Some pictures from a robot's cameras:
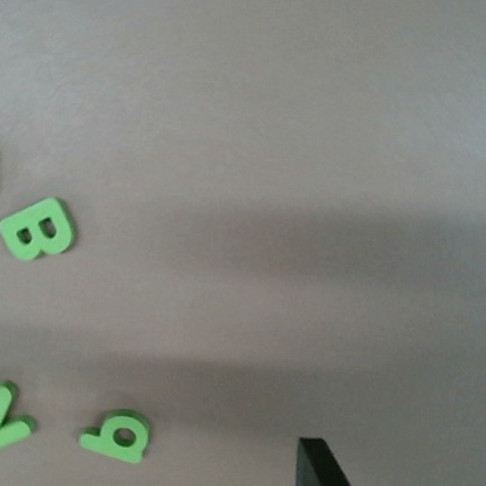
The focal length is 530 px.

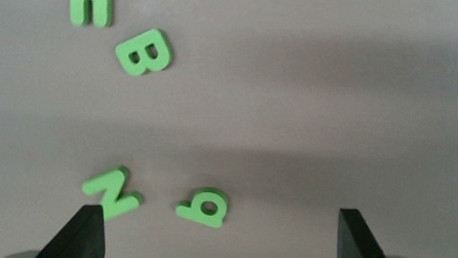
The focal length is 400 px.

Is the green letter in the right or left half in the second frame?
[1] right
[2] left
[2]
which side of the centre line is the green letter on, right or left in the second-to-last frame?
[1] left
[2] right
[1]
